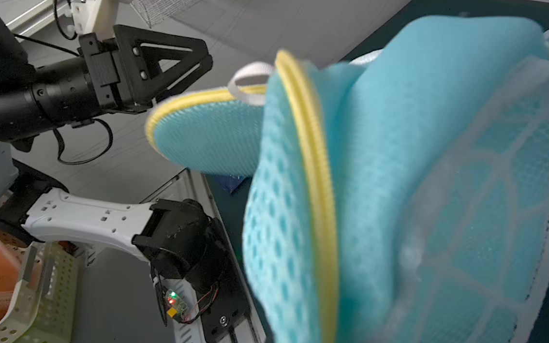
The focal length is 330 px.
| the surface at (49, 325) vs the surface at (223, 303) closest | The surface at (223, 303) |
| line length the surface at (56, 341) to the surface at (391, 68) | 0.735 m |
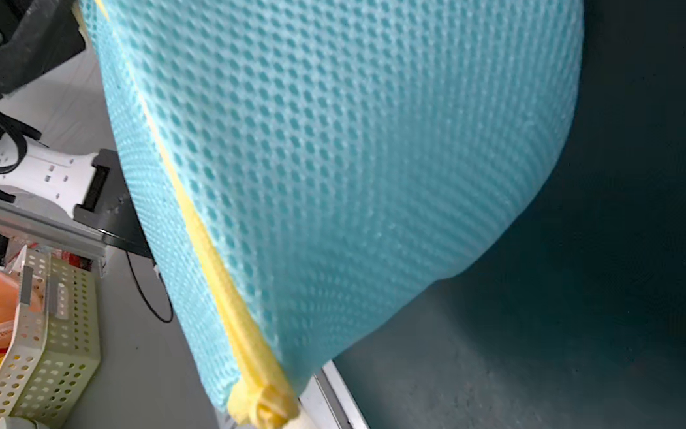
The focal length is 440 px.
| the surface at (358, 158) vs the surface at (155, 369) closest | The surface at (358, 158) |
| line length the surface at (358, 158) to the surface at (98, 421) | 0.572 m |
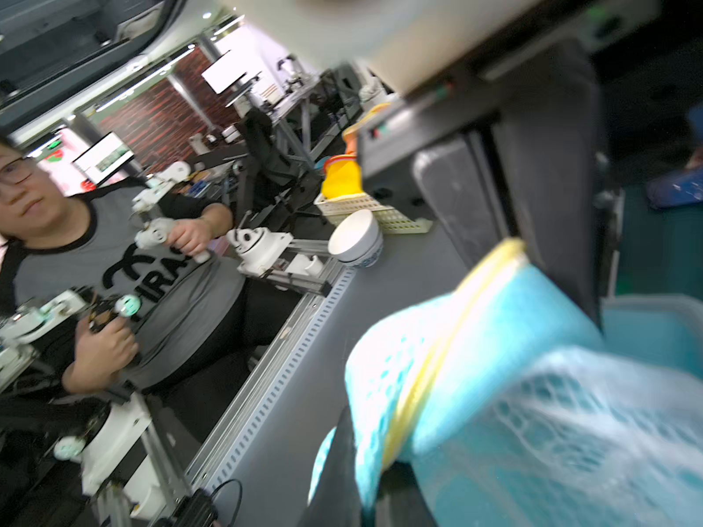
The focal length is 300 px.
| the surface at (75, 383) vs the surface at (248, 337) closest | The surface at (75, 383) |
| line length the surface at (40, 180) to the surface at (248, 337) | 0.573 m |
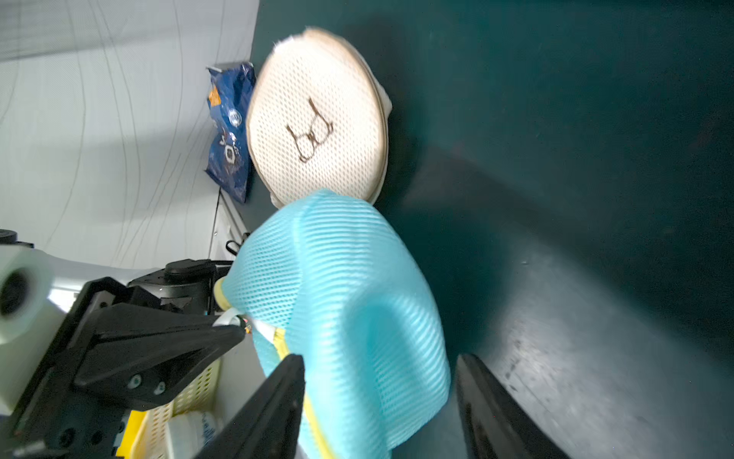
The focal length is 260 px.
| line length the surface at (547, 113) to the surface at (535, 359) | 0.131 m |
